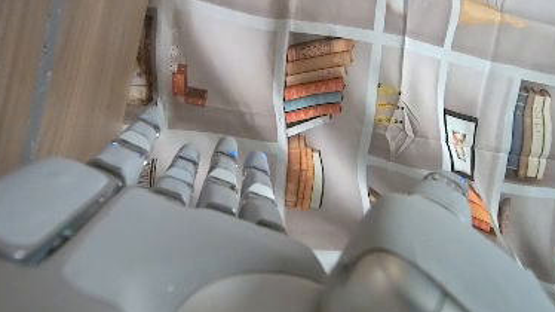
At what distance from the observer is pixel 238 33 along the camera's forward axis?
521 mm

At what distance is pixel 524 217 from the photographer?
68.5 centimetres

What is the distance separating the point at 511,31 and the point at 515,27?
0.037 feet

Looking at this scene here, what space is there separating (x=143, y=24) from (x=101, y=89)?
0.169 meters

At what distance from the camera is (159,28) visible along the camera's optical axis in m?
0.484

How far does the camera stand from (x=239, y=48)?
0.522m

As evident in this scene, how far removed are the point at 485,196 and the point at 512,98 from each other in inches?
6.92

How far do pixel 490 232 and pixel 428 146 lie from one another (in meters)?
0.189

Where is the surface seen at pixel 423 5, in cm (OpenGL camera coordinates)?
(24.2, 23.5, -56.2)

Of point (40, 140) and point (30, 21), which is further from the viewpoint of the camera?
point (40, 140)

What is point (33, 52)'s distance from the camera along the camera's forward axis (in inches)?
8.39

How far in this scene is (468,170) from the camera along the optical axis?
634mm

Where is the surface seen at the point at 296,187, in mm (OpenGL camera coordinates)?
(29, -48, -569)

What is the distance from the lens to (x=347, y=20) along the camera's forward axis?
539 mm

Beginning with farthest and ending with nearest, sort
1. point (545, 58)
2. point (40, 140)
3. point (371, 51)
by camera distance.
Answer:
point (545, 58)
point (371, 51)
point (40, 140)

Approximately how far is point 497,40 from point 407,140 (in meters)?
0.251

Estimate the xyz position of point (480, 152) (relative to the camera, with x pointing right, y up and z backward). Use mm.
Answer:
(373, 9, -650)

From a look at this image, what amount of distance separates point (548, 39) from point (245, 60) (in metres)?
0.566

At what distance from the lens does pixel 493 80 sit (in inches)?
24.89

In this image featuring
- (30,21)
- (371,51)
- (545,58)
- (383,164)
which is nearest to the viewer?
(30,21)

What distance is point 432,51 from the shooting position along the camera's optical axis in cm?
58.0

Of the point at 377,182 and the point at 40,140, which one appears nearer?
the point at 40,140

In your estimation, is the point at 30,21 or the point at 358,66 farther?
the point at 358,66
